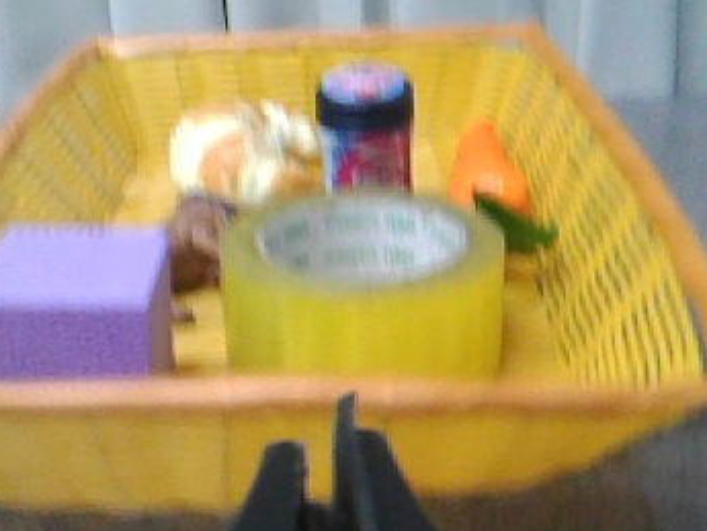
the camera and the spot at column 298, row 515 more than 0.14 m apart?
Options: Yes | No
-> No
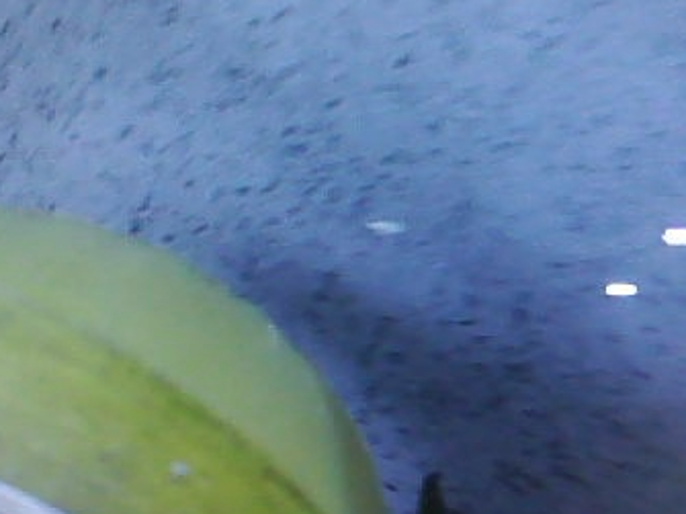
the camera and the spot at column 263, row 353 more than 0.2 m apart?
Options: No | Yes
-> No
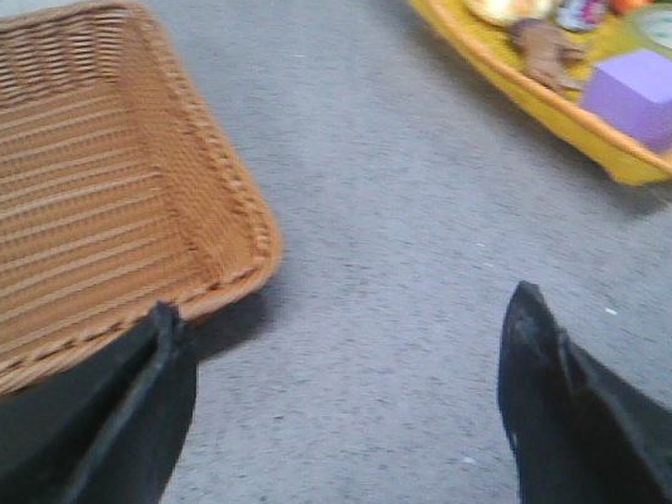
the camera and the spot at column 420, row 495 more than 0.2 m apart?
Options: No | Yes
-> Yes
